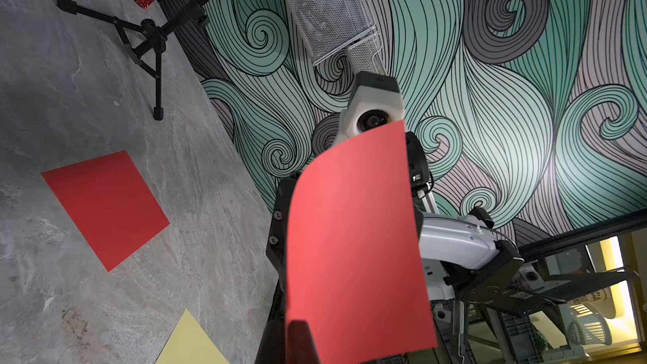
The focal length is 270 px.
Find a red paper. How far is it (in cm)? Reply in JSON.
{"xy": [101, 190], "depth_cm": 33.1}
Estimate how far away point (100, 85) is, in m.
0.394
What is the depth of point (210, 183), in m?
0.557
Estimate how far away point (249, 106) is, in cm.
76.3
